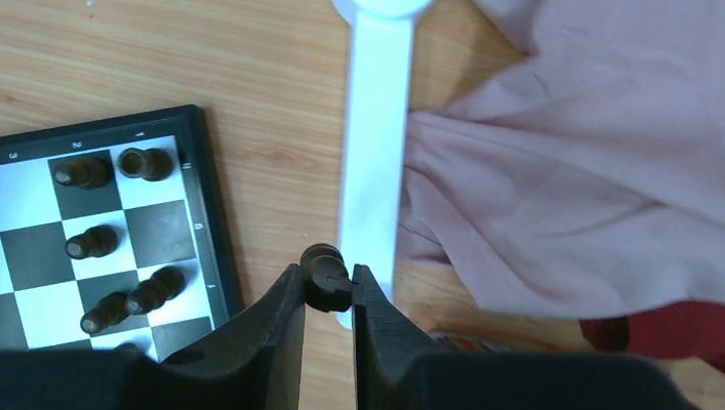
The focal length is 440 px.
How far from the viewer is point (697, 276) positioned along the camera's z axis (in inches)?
8.62

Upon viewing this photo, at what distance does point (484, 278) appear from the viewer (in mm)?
221

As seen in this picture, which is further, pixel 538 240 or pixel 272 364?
pixel 538 240

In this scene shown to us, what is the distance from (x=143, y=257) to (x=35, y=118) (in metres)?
0.095

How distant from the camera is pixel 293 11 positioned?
238 mm

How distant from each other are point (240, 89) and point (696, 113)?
22.2cm

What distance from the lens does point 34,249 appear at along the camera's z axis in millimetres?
217

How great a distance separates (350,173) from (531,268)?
0.344 ft

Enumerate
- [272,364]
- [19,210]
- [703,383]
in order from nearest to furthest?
[272,364] < [19,210] < [703,383]

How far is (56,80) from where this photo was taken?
0.227 m

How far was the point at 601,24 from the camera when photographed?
7.58 inches

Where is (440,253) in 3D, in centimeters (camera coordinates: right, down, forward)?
(4.5, 2.8, 25.4)

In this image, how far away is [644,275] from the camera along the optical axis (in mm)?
224

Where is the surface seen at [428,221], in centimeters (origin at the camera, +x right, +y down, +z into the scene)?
(3.2, 0.8, 21.7)

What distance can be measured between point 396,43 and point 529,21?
2.54 inches

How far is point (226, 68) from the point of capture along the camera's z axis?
0.237 m

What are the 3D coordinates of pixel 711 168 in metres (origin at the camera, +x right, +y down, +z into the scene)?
(0.152, -0.016, 0.196)

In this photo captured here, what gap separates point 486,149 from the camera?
0.234 m

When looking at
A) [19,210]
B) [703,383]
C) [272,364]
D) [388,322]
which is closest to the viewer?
[272,364]

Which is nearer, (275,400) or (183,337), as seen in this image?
(275,400)

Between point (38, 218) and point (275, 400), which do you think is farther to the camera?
point (38, 218)

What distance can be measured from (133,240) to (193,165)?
0.163 feet
